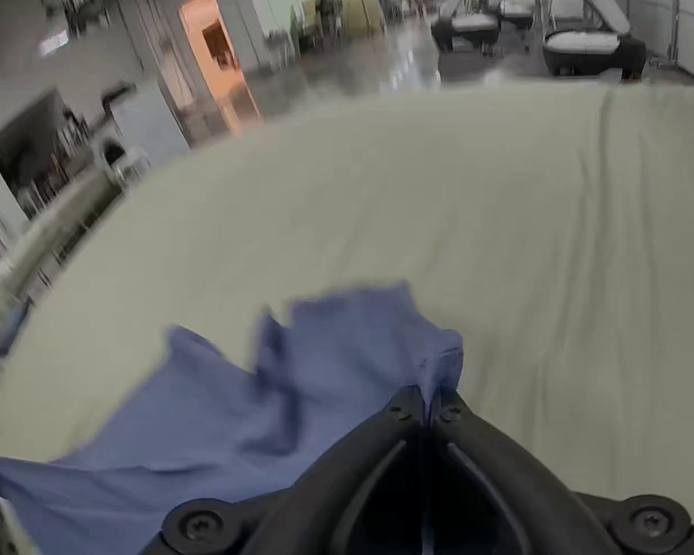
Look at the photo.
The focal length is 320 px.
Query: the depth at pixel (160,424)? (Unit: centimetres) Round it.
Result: 24 cm
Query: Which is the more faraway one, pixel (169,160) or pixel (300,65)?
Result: pixel (300,65)
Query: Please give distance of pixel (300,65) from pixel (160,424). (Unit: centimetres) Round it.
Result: 669 cm
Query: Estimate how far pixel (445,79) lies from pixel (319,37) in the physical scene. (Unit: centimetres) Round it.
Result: 474 cm
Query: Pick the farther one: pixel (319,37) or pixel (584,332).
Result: pixel (319,37)
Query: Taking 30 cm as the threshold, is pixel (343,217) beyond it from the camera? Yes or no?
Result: yes
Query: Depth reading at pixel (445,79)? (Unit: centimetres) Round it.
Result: 221 cm
